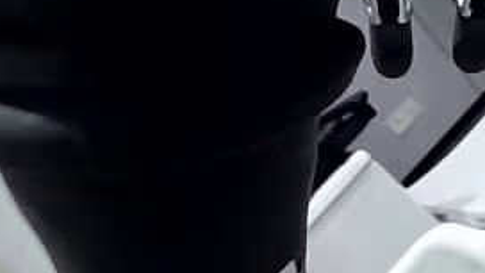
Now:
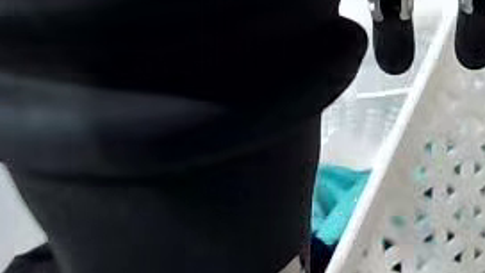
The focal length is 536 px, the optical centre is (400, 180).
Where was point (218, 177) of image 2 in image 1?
on the gripper
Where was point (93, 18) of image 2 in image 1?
on the gripper
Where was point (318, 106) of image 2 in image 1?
on the gripper
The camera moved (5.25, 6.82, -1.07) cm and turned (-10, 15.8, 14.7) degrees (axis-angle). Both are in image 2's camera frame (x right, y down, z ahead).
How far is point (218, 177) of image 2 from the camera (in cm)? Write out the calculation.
In image 1: it moves with the camera, so can't triangulate
Depth ≈ 6.0 cm
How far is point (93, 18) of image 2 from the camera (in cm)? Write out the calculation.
In image 1: it moves with the camera, so can't triangulate
Depth ≈ 4.5 cm
